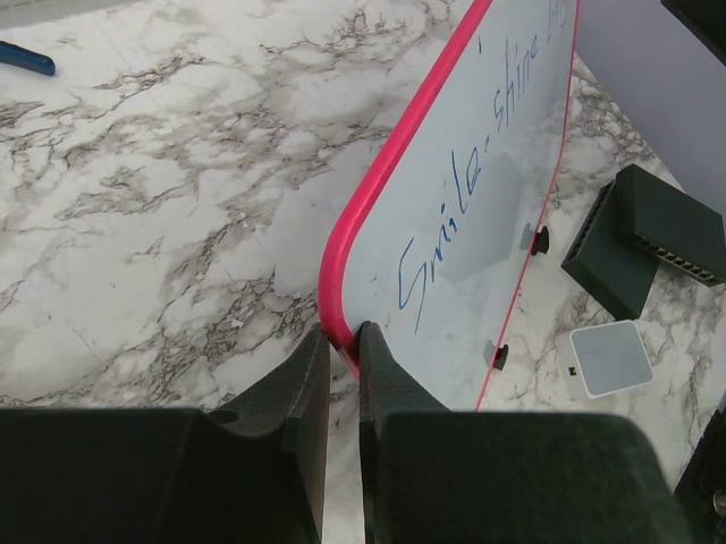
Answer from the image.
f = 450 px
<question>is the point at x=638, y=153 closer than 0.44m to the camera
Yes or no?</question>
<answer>no</answer>
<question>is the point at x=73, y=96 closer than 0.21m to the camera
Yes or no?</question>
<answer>no</answer>
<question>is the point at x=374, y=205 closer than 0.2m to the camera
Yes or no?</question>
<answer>yes</answer>
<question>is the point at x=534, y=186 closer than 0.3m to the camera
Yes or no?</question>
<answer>no</answer>
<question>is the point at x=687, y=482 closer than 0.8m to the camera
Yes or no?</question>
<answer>yes</answer>
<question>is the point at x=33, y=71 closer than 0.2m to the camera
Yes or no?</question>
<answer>no</answer>
